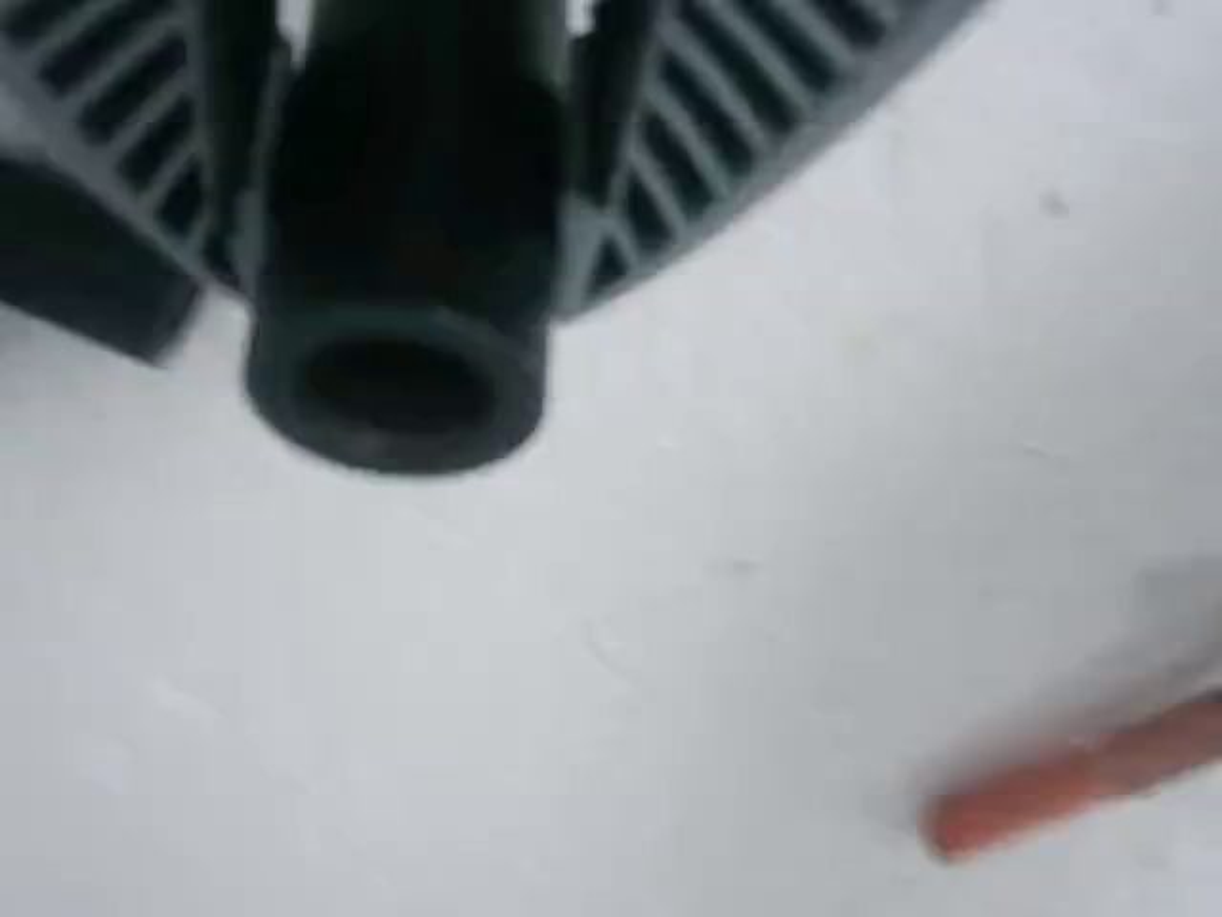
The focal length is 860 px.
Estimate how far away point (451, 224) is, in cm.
10.4
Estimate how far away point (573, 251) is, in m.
0.118
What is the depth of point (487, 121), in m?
0.111
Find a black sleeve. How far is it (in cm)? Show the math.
Pixel: (405, 268)
Edge pixels: (268, 213), (560, 246)
Size in pixels = sqrt((560 - 268)**2 + (246 - 213)**2) = 294 px
Physical size ~ 3.7 cm
Depth = focal length * physical size / size in pixels = 860 * 3.7 / 294 = 10.8 cm
